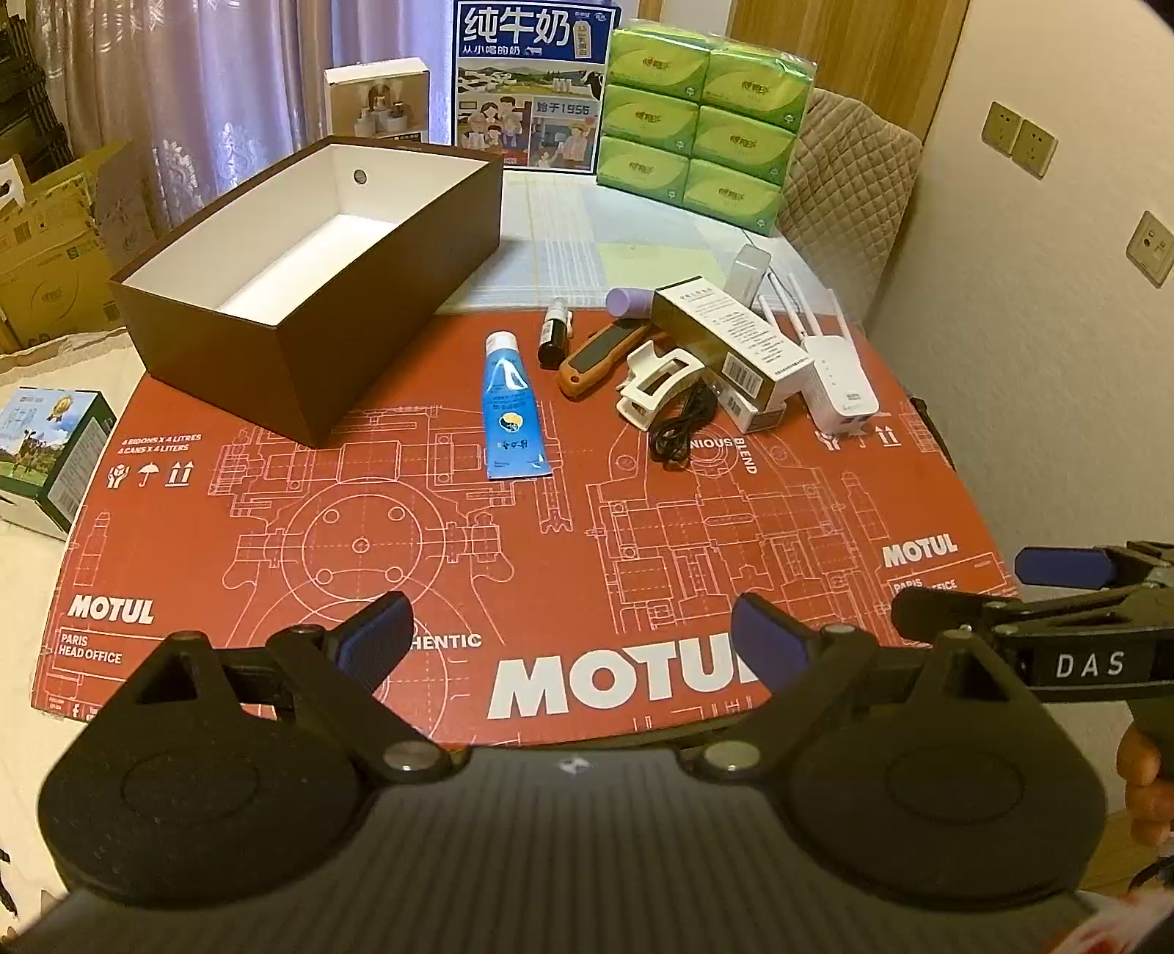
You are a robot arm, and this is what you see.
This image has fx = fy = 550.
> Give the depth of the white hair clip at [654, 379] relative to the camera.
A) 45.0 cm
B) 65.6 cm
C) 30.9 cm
A)
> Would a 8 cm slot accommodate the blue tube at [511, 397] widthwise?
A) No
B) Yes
B)
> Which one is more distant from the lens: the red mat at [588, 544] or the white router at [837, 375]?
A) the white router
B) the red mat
A)
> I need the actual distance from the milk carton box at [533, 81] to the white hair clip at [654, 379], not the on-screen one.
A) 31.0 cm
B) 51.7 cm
B)
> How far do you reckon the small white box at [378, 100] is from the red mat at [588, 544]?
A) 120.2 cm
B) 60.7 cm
B)
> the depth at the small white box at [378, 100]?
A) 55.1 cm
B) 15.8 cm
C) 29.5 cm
A)
